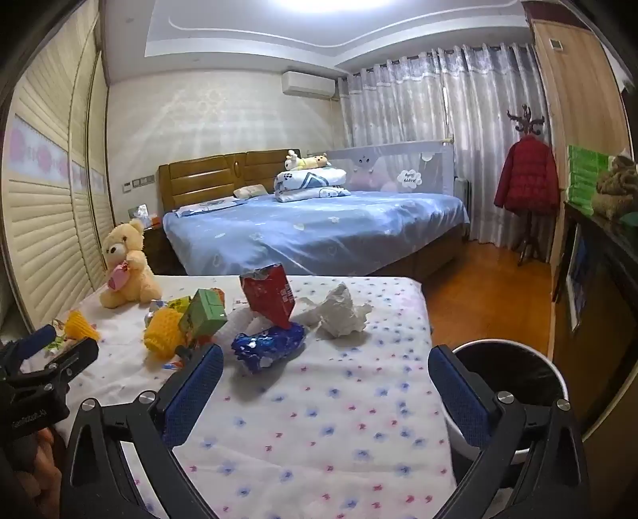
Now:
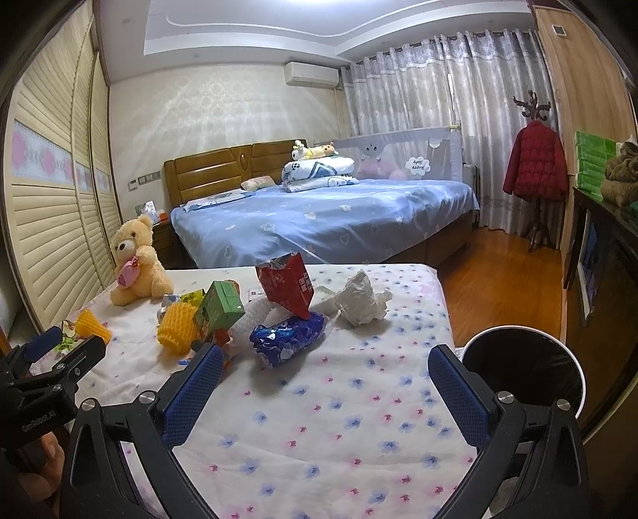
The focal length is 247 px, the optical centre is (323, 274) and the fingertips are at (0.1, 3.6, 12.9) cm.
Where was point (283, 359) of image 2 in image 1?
[262, 367]
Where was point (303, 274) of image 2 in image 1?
[285, 286]
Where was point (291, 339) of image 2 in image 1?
[271, 348]
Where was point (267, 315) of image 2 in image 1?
[249, 324]
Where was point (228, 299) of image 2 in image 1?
[211, 307]
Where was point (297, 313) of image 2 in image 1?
[277, 323]
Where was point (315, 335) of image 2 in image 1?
[294, 345]
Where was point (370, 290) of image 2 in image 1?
[350, 303]
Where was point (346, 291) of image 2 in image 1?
[326, 303]
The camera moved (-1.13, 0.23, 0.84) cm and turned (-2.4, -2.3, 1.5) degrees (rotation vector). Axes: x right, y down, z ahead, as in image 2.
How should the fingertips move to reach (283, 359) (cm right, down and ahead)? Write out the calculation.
Match in image 1: (262, 367)
Lens distortion: small
With the camera's turn undone = (262, 367) rotated by (2.4, 2.3, -1.5) degrees = (275, 356)
Shift in x = 275 - 283 = -8 px, too small to triangulate
Estimated depth ≈ 25.7 cm
Right of the camera ≈ -4.5 cm
Down from the camera ≈ 9.3 cm
From the fingertips = (right, down, depth) - fingertips = (-4.5, 9.3, 25.7) - (0.1, 3.6, 12.9) = (-4.6, 5.7, 12.8) cm
Is that point where the fingertips would close? no
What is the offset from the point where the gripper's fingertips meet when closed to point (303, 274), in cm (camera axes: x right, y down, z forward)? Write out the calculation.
Match in image 1: (285, 286)
Lens distortion: small
With the camera's turn undone = (285, 286) rotated by (2.4, 2.3, -1.5) degrees = (295, 276)
Shift in x = 295 - 303 = -8 px, too small to triangulate
Estimated depth ≈ 30.2 cm
Right of the camera = (x - centre x) × depth / focal length = (303 - 323) × 30.2 / 247 = -2.4 cm
Down from the camera = (y - centre y) × depth / focal length = (274 - 274) × 30.2 / 247 = 0.0 cm
From the fingertips = (right, down, depth) - fingertips = (-2.4, 0.0, 30.2) - (0.1, 3.6, 12.9) = (-2.5, -3.6, 17.3) cm
Is that point where the fingertips would close? no
